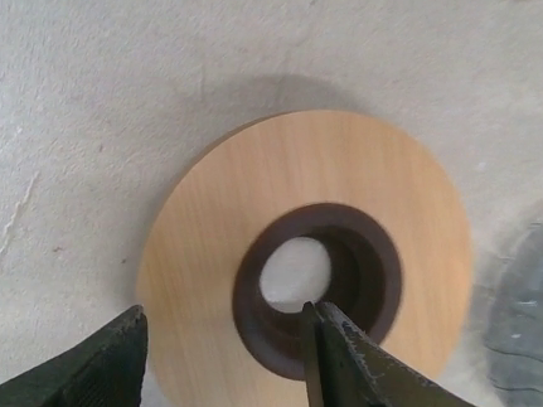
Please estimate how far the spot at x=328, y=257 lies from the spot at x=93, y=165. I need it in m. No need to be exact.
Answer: About 0.09 meters, straight-line.
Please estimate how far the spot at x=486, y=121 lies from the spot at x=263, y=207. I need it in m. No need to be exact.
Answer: About 0.11 meters, straight-line.
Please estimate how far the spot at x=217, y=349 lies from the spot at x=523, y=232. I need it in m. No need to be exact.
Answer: About 0.15 meters, straight-line.
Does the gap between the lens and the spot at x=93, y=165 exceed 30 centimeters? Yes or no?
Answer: no
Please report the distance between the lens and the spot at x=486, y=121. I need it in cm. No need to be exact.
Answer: The camera is 22 centimeters from the spot at x=486, y=121.
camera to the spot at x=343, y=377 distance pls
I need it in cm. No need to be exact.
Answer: Roughly 9 centimeters from the viewpoint.
